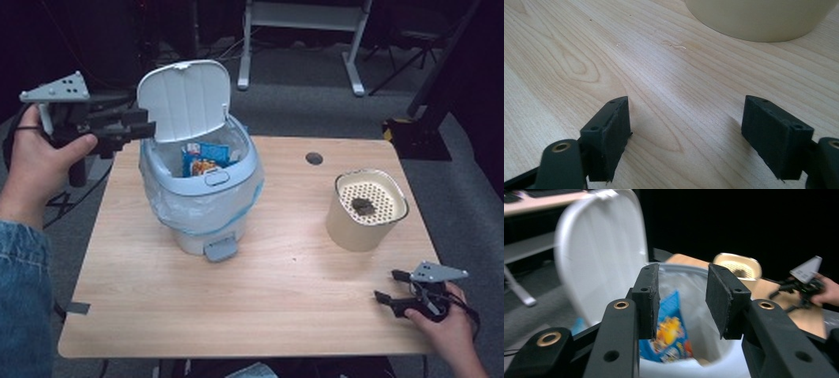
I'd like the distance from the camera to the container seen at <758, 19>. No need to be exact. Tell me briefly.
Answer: Approximately 13cm.
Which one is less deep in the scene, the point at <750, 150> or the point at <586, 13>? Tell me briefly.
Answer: It looks like the point at <750, 150> is nearer.
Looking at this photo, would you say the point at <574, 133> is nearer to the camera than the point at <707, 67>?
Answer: Yes.
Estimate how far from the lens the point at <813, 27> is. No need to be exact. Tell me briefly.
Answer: The point at <813, 27> sits about 15cm away.
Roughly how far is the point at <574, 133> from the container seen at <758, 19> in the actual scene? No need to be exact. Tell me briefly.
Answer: 15cm
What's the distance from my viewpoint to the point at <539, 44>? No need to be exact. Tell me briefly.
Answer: 14cm from the camera.
